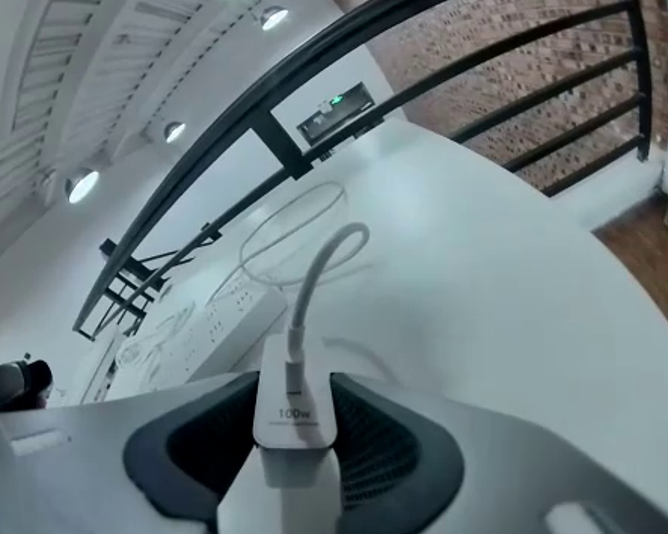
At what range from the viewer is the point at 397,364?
0.392ft

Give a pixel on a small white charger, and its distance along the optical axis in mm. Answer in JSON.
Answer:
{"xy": [296, 412], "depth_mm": 87}

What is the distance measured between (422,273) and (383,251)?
4.4cm

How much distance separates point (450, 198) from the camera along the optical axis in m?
0.18

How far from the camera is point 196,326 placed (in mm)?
231

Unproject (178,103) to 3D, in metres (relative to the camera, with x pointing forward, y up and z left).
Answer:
(3.804, 3.851, 3.466)

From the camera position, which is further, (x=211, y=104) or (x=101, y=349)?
(x=211, y=104)

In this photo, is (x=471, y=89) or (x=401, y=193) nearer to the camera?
(x=401, y=193)

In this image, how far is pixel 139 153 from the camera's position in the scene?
3.67 metres

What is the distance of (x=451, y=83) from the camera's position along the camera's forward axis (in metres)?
2.09

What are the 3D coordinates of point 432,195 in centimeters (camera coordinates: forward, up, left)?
(19.6, 6.3, -8.9)

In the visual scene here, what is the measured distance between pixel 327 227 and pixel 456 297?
0.17 m

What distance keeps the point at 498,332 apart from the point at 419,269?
6.5 cm

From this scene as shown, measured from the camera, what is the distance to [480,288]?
0.398ft

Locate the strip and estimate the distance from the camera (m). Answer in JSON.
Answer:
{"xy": [196, 332], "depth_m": 0.223}

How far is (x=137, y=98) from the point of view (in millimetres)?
2560

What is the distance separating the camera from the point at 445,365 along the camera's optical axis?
0.347ft

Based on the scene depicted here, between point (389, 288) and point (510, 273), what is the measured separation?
7.5 centimetres

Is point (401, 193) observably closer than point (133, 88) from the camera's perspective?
Yes
